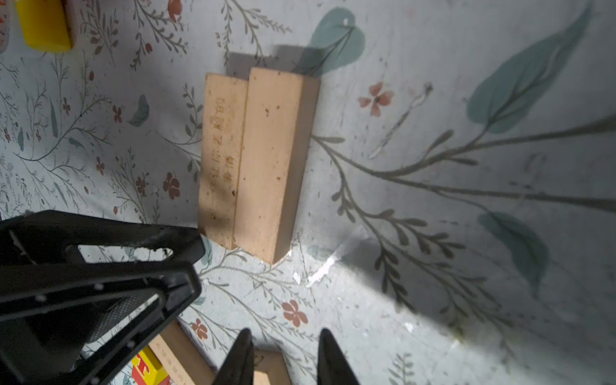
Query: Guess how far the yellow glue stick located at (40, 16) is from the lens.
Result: 16.5 cm
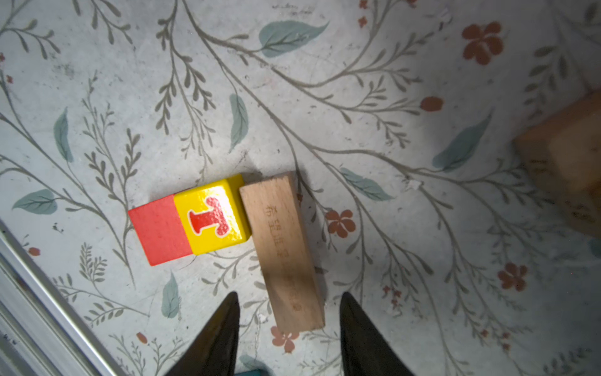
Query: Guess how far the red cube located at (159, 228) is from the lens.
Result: 10.7 cm
